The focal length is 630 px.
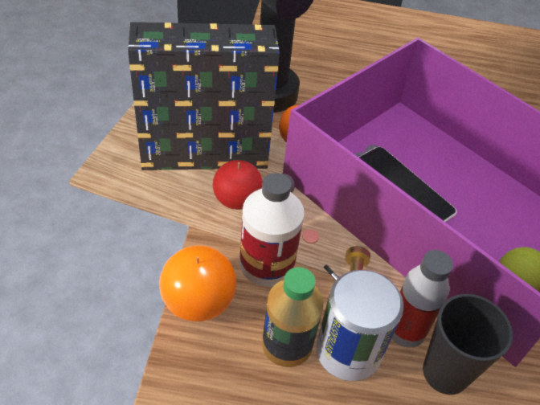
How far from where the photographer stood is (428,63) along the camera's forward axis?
2.960ft

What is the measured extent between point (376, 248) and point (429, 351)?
0.166 m

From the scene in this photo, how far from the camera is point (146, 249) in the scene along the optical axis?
182.6cm

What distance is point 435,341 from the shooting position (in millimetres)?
626

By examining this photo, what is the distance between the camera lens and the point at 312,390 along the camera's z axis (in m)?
0.663

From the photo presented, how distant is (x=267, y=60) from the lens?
2.398ft

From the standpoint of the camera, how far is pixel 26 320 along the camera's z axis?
165.2 centimetres

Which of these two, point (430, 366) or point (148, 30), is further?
point (148, 30)

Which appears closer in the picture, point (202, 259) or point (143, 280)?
point (202, 259)

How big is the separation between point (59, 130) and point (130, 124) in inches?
51.79

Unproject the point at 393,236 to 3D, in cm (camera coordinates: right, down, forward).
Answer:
(14.7, 4.1, 74.3)

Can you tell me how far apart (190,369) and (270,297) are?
0.126 metres

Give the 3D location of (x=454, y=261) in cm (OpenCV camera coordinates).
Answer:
(20.4, 6.5, 68.4)

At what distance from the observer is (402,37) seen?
111.0cm

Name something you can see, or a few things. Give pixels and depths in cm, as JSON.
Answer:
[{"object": "box", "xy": [202, 93], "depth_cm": 75.9}, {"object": "coin", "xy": [310, 236], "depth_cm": 79.4}, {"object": "bottle", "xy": [292, 318], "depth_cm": 61.0}]

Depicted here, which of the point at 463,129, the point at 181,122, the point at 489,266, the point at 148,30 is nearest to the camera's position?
the point at 489,266

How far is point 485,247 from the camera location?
802 millimetres

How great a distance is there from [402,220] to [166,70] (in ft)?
1.060
